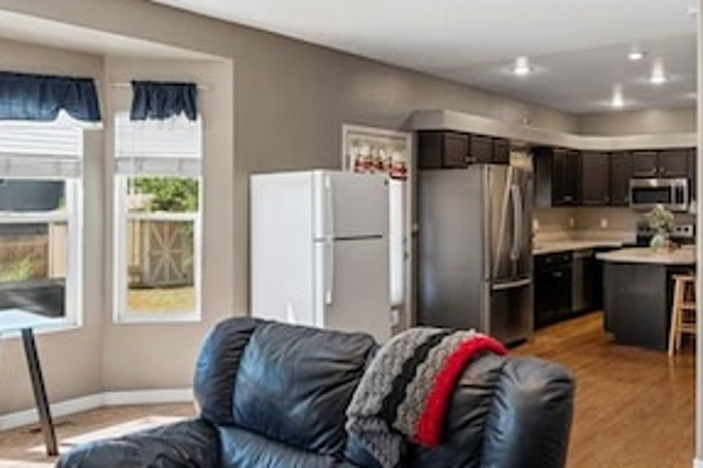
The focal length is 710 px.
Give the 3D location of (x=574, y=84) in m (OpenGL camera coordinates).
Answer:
(2.46, 1.64, -7.40)

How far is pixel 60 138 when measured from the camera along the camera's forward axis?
5.06 metres

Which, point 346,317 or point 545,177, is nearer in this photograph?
point 346,317

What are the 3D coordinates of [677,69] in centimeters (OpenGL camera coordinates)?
(317, 160, -642)

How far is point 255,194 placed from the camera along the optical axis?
5247mm

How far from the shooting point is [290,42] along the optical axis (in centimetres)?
558

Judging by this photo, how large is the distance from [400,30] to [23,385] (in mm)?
3500

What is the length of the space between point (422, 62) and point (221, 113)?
82.6 inches

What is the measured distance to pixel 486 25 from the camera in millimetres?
4967

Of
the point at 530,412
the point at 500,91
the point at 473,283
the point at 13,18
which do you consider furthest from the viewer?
the point at 500,91

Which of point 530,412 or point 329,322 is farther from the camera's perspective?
point 329,322

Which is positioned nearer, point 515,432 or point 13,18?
point 515,432

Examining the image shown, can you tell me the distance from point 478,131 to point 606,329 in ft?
8.06

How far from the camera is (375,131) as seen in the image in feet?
20.9

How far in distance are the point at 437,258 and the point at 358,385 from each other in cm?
457

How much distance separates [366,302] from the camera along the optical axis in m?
5.08

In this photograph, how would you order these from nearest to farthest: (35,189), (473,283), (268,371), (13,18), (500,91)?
(268,371) < (13,18) < (35,189) < (473,283) < (500,91)

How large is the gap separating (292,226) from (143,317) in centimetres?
128

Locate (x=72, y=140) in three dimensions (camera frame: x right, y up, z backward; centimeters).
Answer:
(-183, 63, -511)

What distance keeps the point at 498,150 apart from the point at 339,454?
551 centimetres

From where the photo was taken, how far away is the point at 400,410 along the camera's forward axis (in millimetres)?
2112

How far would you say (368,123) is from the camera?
20.7 feet

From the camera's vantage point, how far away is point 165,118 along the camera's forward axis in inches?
203
